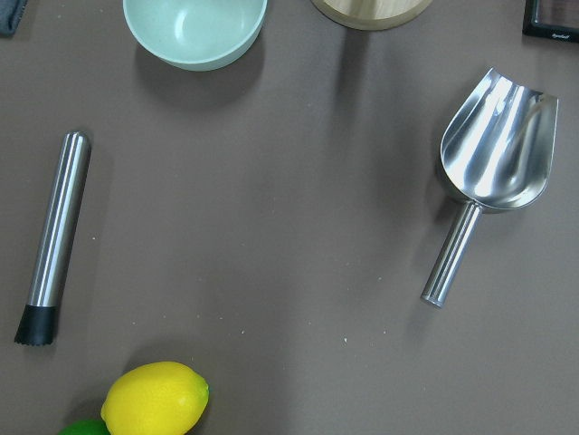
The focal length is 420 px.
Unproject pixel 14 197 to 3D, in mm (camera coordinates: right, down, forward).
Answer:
(-282, -19, 427)

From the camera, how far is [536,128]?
1.264ft

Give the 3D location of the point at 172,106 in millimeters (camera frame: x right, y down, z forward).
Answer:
(-121, -113, 430)

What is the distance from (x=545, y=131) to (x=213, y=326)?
1.177 feet

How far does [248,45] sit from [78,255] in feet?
0.87

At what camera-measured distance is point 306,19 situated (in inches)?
17.13

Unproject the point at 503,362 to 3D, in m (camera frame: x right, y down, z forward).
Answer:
(0.197, 0.134, 0.383)

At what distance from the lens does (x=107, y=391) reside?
398mm

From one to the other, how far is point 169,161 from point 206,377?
0.21m

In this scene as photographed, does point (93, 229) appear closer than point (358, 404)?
No

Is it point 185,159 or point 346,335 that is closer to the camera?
point 346,335

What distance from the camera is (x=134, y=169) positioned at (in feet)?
1.39

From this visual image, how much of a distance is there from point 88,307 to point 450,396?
0.35 m

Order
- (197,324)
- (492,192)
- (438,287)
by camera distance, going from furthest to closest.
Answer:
(197,324) > (492,192) > (438,287)

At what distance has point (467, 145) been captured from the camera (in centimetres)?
38.1

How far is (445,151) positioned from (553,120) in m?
0.11

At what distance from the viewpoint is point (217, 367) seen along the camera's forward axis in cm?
39.5

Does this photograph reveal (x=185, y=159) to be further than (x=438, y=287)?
Yes

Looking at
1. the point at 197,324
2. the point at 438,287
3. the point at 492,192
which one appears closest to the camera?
the point at 438,287

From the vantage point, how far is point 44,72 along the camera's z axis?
0.44m

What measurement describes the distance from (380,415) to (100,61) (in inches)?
17.75

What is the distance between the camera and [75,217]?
16.36 inches

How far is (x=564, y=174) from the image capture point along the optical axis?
0.40m
